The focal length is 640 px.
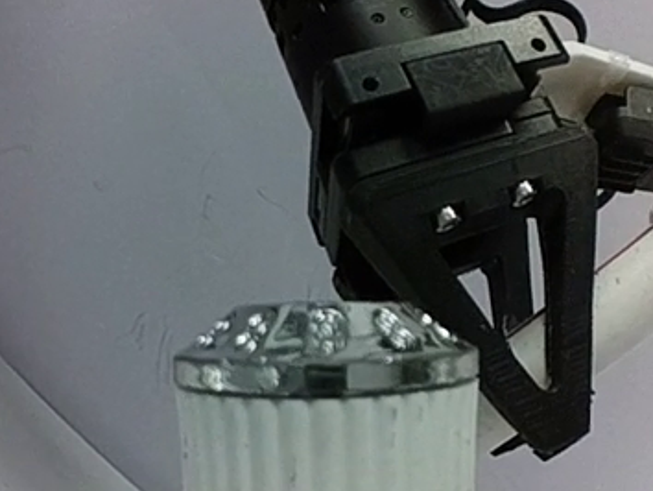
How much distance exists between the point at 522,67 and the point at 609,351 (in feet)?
0.242

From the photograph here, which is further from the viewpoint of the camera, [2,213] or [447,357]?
[2,213]

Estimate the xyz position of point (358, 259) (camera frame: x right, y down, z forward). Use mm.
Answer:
(8, 4, 167)

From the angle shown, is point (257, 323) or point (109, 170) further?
point (109, 170)

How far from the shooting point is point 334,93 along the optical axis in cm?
14.6

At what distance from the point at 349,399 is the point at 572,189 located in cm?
10.7

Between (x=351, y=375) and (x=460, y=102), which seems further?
(x=460, y=102)

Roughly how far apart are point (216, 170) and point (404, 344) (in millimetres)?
444

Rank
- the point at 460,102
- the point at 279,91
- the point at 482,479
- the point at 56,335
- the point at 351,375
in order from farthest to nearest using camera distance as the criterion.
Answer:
the point at 482,479, the point at 56,335, the point at 279,91, the point at 460,102, the point at 351,375

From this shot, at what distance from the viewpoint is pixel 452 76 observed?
0.473ft

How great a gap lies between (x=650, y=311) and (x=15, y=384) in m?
0.511

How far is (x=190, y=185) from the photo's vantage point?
1.632 feet

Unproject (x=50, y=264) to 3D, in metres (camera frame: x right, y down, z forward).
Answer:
(-0.235, 0.015, 0.508)

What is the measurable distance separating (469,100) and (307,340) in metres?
0.095

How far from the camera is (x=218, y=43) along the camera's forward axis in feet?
1.525

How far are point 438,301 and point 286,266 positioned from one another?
0.379 meters

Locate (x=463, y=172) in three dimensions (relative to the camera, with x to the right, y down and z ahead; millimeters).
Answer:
(32, -17, 147)

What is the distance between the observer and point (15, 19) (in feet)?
1.466

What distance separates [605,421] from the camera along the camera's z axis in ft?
1.947

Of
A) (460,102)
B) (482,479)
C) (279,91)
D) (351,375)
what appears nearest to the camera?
(351,375)

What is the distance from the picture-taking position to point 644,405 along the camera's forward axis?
59.2 centimetres

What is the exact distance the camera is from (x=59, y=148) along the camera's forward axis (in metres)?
0.481

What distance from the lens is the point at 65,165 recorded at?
0.485 m
